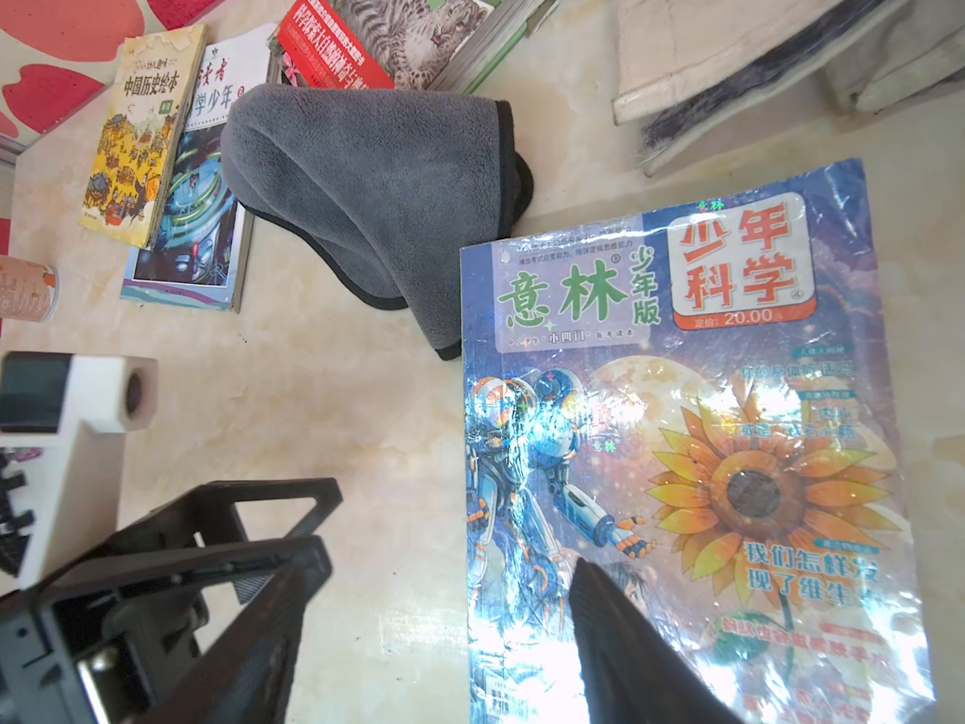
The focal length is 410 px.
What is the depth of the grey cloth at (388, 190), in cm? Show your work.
Actual span: about 17.3 cm
Opposite edges: (229, 117), (494, 239)
Apparent span = sqrt((494 - 229)^2 + (239 - 117)^2) = 292 px
Distance from the camera = focal length * actual span / apparent span = 410 * 17.3 / 292 = 24.3 cm
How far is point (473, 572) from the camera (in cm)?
22.8
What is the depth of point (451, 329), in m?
0.27
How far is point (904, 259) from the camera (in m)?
0.19
